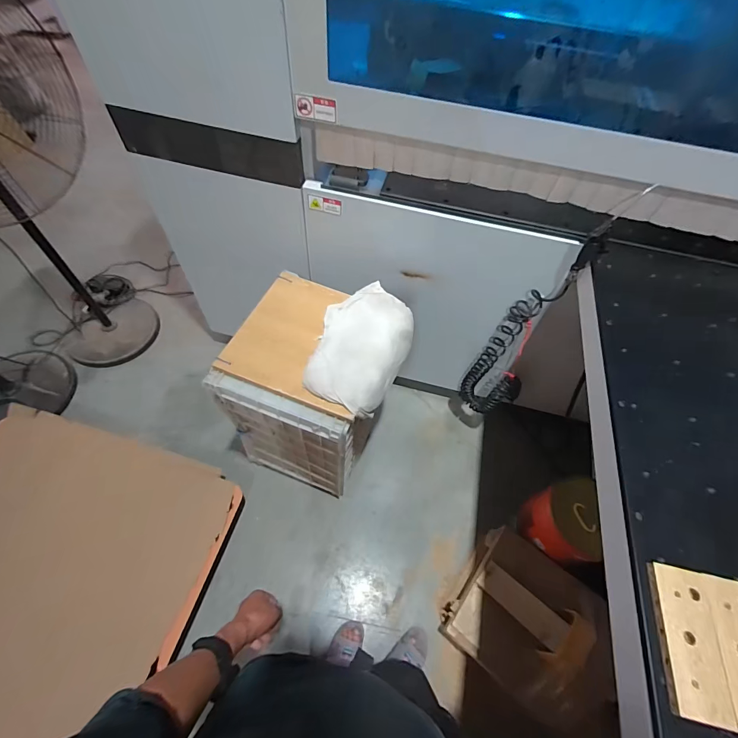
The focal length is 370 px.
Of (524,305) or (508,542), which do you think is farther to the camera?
(508,542)

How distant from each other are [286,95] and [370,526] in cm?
132.7

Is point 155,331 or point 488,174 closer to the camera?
point 488,174

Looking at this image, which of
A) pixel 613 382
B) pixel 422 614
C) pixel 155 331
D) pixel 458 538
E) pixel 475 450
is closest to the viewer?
pixel 613 382

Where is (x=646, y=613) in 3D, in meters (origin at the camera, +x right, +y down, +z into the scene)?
(0.375, 0.331, 0.497)

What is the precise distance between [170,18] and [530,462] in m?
1.79

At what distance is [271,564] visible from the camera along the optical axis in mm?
1254

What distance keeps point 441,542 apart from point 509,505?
455 mm

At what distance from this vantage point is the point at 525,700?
1005 mm

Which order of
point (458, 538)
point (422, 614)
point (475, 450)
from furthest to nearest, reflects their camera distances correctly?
1. point (475, 450)
2. point (458, 538)
3. point (422, 614)

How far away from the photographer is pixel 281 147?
934mm

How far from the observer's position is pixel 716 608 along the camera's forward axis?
1.598 feet

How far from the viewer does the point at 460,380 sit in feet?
4.76

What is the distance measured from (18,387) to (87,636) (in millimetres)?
968

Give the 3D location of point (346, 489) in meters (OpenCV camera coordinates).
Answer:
(-0.084, 0.457, 1.388)

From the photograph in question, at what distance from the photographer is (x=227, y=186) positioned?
1.26 m

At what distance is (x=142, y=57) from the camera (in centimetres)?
82.0

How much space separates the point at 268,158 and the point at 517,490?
5.100ft

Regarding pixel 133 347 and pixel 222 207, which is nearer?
pixel 222 207

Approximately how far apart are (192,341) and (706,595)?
1.90 m

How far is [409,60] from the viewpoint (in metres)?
1.34

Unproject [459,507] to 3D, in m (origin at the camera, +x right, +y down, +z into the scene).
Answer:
(0.342, 0.525, 1.396)

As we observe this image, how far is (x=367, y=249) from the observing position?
3.593 ft
